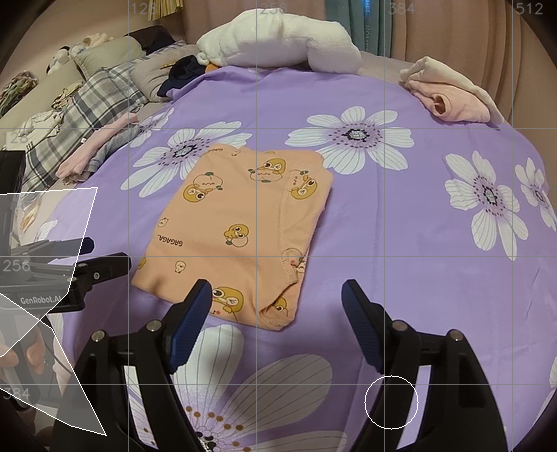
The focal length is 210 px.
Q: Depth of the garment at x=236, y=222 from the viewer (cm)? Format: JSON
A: {"result_cm": 20.9}
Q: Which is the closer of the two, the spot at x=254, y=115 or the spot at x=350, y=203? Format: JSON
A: {"result": "spot at x=350, y=203"}
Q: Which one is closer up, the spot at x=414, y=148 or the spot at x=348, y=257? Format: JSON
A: {"result": "spot at x=348, y=257"}
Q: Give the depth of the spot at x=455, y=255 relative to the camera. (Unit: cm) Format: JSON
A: {"result_cm": 18.9}
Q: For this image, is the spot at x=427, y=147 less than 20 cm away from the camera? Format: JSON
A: {"result": false}
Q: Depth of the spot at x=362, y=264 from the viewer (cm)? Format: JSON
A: {"result_cm": 20.0}
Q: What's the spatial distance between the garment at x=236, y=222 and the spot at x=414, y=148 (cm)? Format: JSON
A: {"result_cm": 34.9}
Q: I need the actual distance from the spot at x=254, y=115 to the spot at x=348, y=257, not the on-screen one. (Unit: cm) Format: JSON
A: {"result_cm": 38.8}
